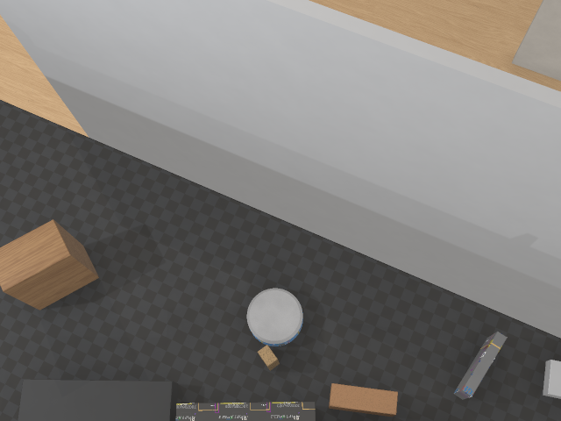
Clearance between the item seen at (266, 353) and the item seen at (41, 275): 290 mm
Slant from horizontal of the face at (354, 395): 0°
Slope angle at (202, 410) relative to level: 0°
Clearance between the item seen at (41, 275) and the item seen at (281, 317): 250 mm
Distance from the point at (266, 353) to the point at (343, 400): 126 mm
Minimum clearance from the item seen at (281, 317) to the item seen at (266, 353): 6 mm
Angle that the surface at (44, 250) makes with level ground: 0°
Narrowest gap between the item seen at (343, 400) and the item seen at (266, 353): 85 mm
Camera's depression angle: 71°
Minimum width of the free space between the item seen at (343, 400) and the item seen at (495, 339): 89 mm
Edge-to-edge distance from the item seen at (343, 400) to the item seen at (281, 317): 90 mm
